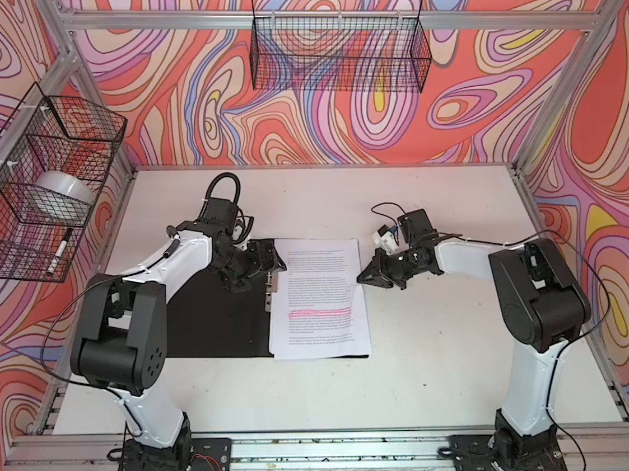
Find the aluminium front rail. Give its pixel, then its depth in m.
(49, 465), 0.754 m
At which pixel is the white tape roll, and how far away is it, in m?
(58, 195), 0.708 m
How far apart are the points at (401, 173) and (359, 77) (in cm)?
31.6
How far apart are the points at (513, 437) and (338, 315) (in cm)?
39.4
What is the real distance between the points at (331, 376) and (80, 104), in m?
0.760
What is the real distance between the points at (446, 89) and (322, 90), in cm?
32.9
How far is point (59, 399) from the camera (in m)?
0.829
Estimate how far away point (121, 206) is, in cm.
119.7
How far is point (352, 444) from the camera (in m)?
0.772
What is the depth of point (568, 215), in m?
1.063
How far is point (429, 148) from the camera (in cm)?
123.5
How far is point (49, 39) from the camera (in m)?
0.907
